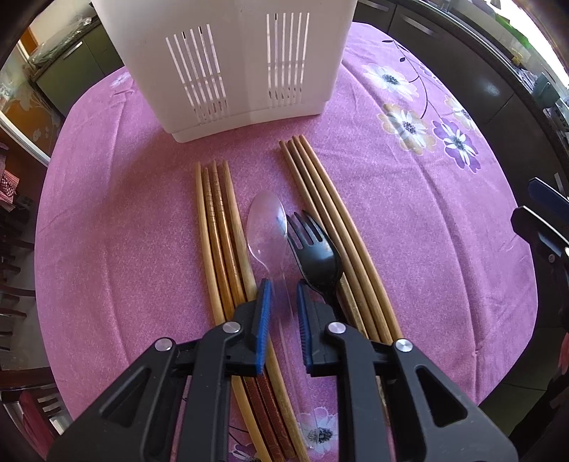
1. Judging from the image, how far is pixel 457,137 from the black plastic fork at 315,249?
~219 millimeters.
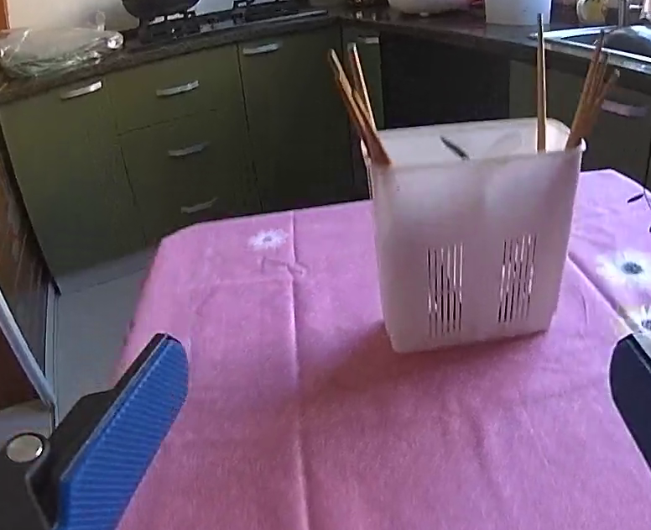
2. Judging from the image, how far is pixel 146,257 from the white plastic utensil holder at 471,236?
~1752 millimeters.
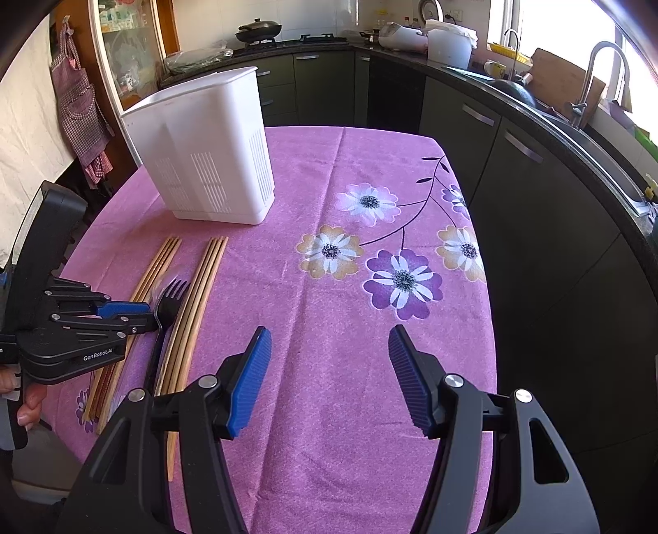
3. Judging from the image, how far is the chopsticks at 198,296 from pixel 475,286?
~259 millimeters.
